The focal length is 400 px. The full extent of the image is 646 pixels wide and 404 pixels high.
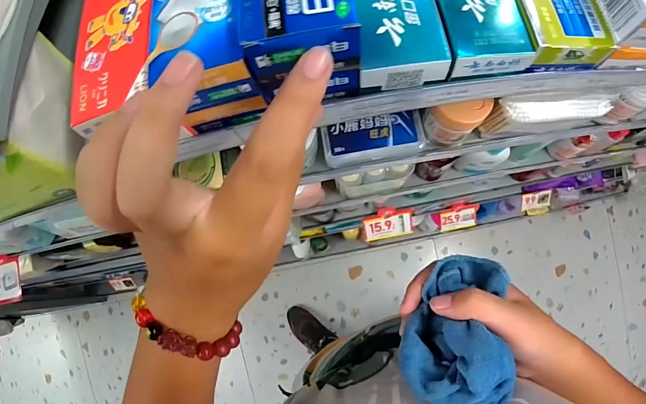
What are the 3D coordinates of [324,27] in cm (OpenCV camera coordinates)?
(-0.1, -6.7, 14.5)

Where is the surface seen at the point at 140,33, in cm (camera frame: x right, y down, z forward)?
(-9.2, -8.1, 17.0)

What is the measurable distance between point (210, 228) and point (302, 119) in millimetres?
60

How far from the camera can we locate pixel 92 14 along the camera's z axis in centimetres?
17.5

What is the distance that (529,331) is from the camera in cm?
25.8

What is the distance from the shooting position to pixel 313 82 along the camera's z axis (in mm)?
154

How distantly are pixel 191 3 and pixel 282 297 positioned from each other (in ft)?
4.15

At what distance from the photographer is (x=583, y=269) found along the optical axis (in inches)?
50.97

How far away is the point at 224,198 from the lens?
0.531ft

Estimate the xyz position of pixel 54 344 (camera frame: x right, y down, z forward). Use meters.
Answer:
(-1.114, 0.536, 1.280)

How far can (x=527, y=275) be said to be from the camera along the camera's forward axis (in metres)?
1.33

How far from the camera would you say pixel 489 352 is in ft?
0.78

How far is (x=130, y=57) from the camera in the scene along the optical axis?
16.8cm

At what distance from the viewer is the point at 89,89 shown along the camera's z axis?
0.17 metres

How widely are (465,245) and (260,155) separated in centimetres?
133.2
